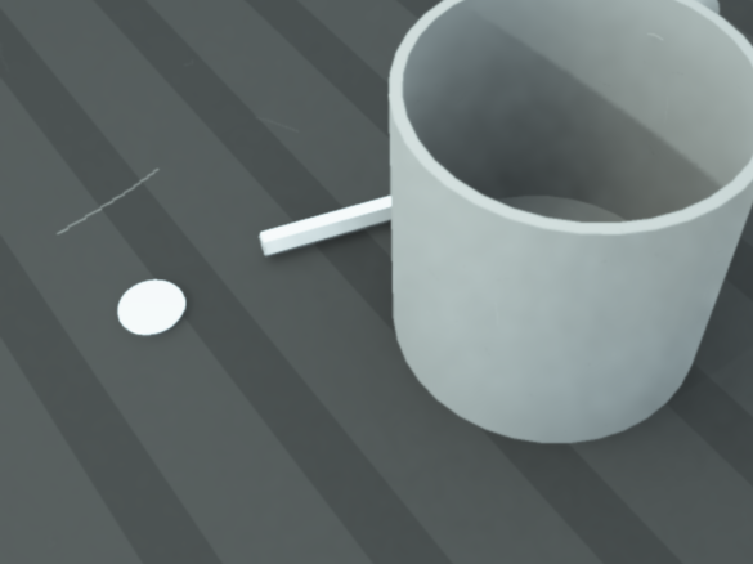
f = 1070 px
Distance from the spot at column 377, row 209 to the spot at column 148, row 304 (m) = 0.074
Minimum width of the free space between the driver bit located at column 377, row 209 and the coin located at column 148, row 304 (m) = 0.027
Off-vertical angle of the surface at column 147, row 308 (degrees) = 90
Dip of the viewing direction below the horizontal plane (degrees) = 52
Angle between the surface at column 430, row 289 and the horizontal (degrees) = 90
